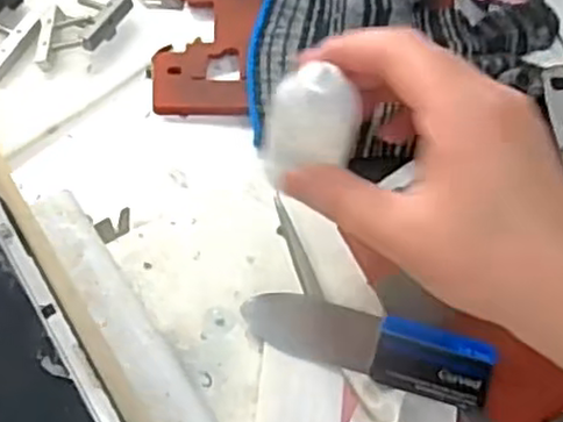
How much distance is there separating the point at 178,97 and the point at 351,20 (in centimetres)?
10.2

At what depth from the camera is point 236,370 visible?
1.247 ft

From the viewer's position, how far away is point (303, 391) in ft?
1.24

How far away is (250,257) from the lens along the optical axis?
40.8 cm

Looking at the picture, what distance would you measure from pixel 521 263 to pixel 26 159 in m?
0.26

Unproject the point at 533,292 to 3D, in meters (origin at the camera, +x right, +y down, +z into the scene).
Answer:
(0.087, 0.030, 0.293)

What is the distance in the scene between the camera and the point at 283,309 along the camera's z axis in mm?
393

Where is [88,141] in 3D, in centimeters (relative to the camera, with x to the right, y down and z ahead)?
(-10.7, -3.8, 42.4)

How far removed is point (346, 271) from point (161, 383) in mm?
142

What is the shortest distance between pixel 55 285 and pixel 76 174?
193 millimetres

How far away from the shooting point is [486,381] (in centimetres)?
38.5

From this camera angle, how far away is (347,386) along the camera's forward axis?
0.38 m

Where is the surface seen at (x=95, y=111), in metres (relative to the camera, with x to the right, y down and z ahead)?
(-0.105, -0.056, 0.433)

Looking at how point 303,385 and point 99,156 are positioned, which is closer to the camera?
point 303,385

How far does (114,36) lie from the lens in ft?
1.46

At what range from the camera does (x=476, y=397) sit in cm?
37.8

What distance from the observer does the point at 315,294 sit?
0.40m

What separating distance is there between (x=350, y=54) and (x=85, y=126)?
170 mm

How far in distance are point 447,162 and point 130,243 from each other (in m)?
0.17
